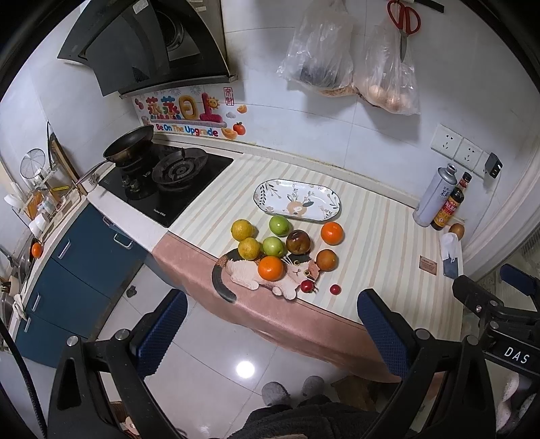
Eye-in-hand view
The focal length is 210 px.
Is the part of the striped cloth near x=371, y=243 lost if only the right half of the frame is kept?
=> No
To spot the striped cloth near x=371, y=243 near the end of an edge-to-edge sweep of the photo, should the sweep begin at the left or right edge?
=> Left
